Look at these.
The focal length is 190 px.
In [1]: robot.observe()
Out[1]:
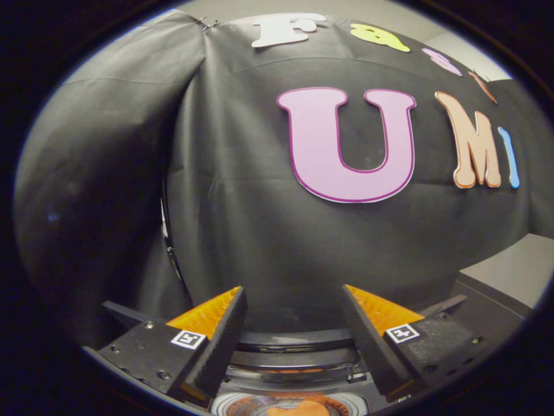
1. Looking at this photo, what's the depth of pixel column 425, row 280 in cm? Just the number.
30.7
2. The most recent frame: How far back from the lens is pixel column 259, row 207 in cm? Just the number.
35.0
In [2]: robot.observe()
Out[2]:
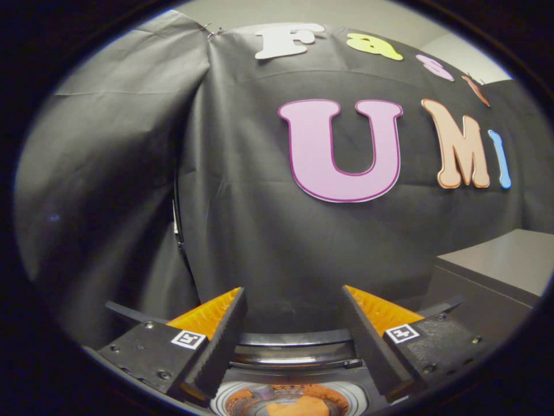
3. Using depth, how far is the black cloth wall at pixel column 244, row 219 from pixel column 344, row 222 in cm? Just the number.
20.6
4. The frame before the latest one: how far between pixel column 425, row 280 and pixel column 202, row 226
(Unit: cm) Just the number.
51.4
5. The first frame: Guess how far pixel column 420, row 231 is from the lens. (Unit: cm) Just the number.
30.7
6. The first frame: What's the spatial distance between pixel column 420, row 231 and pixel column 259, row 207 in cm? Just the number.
33.5
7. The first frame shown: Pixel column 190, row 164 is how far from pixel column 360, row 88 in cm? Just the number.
39.7
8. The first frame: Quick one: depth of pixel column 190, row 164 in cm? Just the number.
34.2
